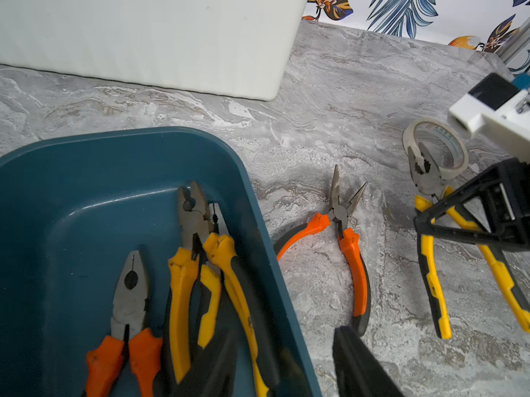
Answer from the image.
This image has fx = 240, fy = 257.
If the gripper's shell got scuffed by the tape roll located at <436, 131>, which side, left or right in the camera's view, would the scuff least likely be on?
left

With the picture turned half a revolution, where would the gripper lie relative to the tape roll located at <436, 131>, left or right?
right

